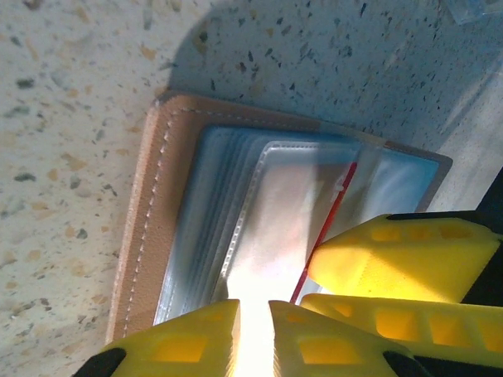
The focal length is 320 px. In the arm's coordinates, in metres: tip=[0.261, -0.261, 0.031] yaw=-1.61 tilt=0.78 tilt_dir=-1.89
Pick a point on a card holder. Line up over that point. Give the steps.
Card holder: pixel (146, 215)
Where the gripper would land: (234, 298)
Error right in the image ≈ -0.016 m
Error up in the image ≈ 0.037 m
Image right, in the arm's axes = (cos(yaw), sin(yaw)) = (cos(-1.61), sin(-1.61)) = (-0.039, -0.999)
Image up, in the arm's axes = (-sin(yaw), cos(yaw)) = (0.999, -0.039)
Move = error right * image right + error up * image up = -0.016 * (-0.039, -0.999) + 0.037 * (0.999, -0.039) = (0.038, 0.015) m
Target = tip + move = (0.261, -0.261) + (0.038, 0.015) = (0.299, -0.246) m
Length of the move = sqrt(0.038^2 + 0.015^2) = 0.041 m
Lined up before moving (within 0.02 m)? 0.041 >= 0.02, so no
